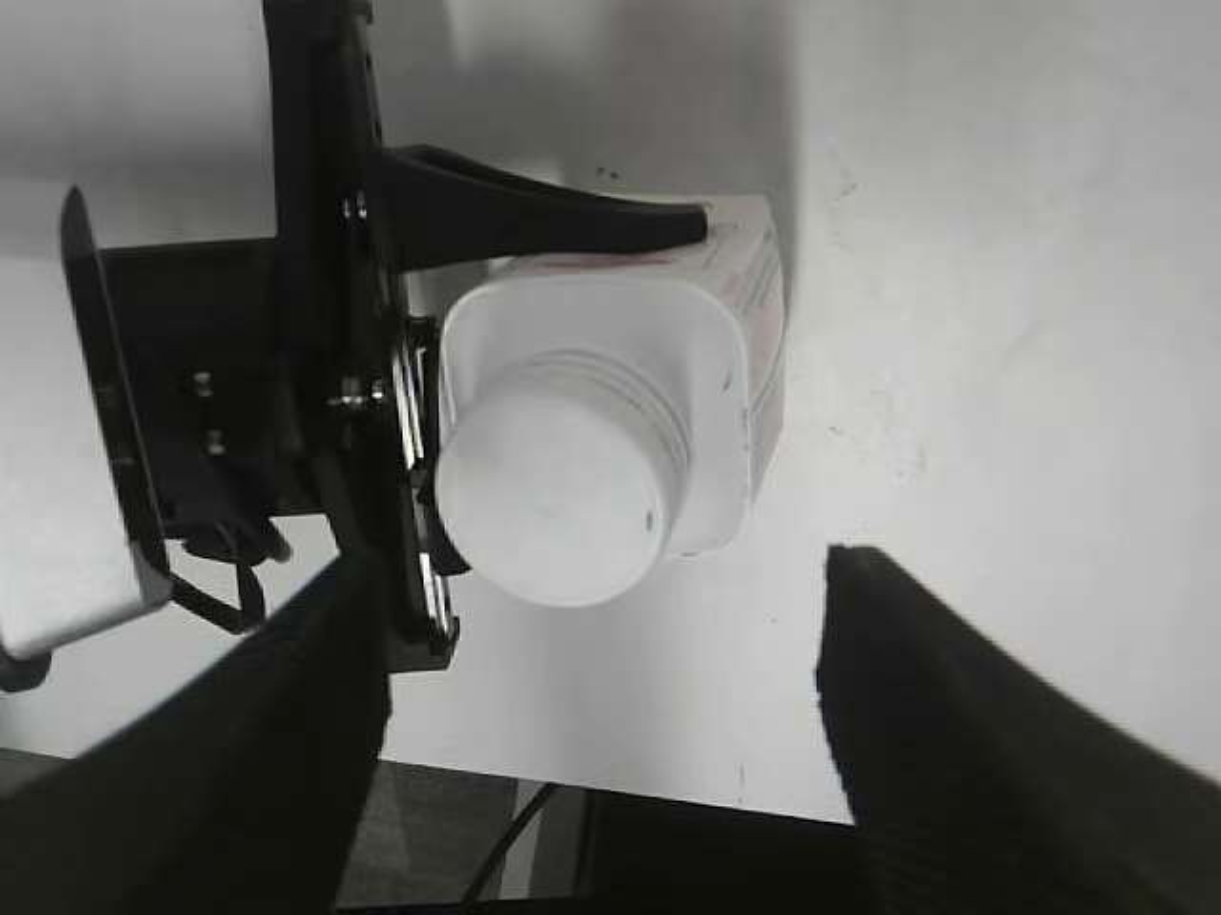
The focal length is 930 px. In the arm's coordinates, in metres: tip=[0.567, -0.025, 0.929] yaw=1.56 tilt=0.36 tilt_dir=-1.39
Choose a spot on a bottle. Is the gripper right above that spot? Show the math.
Bottle: at (735, 365)
Where the gripper would land: (676, 486)
Offset right in the image ≈ 0.003 m
Offset up in the image ≈ 0.011 m
Image right, in the arm's axes = (cos(yaw), sin(yaw)) = (cos(1.56), sin(1.56)) = (0.011, 1.000)
Image up, in the arm's axes = (-sin(yaw), cos(yaw)) = (-1.000, 0.011)
Move = offset right × image right + offset up × image up = 0.003 × (0.011, 1.000) + 0.011 × (-1.000, 0.011) = (-0.011, 0.003) m
Goal = tip + move = (0.567, -0.025) + (-0.011, 0.003) = (0.556, -0.022) m
Length of the move = √((-0.011)² + 0.003²) = 0.011 m
Lined up (within 0.02 m)? 0.011 < 0.02, so yes
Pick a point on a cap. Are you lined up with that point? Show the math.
Cap: at (556, 500)
Where the gripper would land: (676, 486)
Offset right in the image ≈ -0.018 m
Offset up in the image ≈ -0.002 m
Image right, in the arm's axes = (cos(yaw), sin(yaw)) = (cos(1.56), sin(1.56)) = (0.011, 1.000)
Image up, in the arm's axes = (-sin(yaw), cos(yaw)) = (-1.000, 0.011)
Move = offset right × image right + offset up × image up = -0.018 × (0.011, 1.000) + (-0.002) × (-1.000, 0.011) = (0.002, -0.018) m
Goal = tip + move = (0.567, -0.025) + (0.002, -0.018) = (0.569, -0.043) m
Length of the move = √(0.002² + (-0.018)²) = 0.018 m
Lined up (within 0.02 m)? 0.018 < 0.02, so yes
